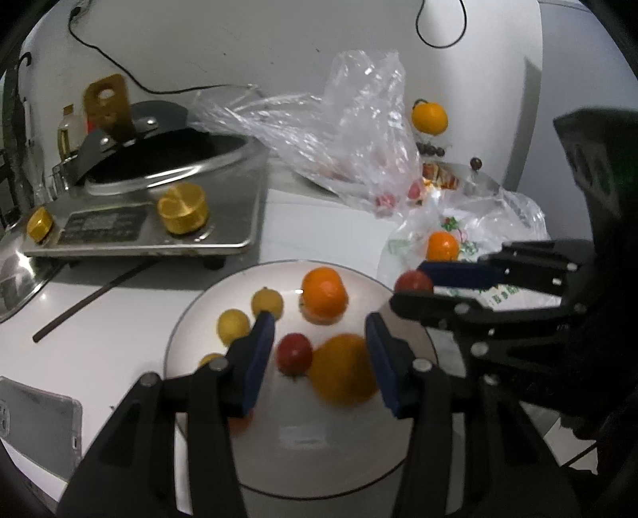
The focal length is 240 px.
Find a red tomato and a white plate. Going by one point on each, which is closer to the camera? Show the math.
Red tomato: at (294, 353), depth ≈ 13.8 cm
White plate: at (319, 442), depth ≈ 11.3 cm
Comparison: 11.3 < 13.8
Closer: white plate
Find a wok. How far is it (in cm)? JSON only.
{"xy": [156, 159], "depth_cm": 23.1}
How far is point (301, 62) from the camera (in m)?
0.453
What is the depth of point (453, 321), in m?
0.103
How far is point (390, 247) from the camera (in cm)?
28.5
